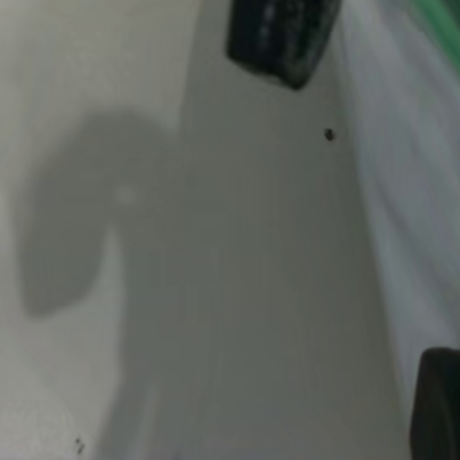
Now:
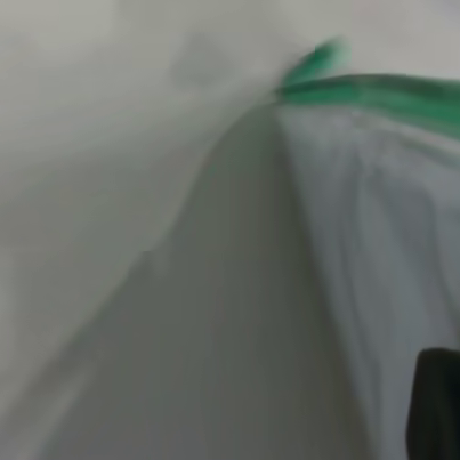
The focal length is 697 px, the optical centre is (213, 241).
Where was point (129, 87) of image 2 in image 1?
out of view
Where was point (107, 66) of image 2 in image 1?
out of view
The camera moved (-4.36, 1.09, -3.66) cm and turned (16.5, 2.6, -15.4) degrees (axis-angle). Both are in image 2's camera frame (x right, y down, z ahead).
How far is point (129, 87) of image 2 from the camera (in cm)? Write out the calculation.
Same point in image 1: out of view, so can't triangulate
Depth by eye ~ 29.6 cm
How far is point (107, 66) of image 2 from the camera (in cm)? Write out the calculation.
Same point in image 1: out of view, so can't triangulate
Depth by eye ~ 29.6 cm
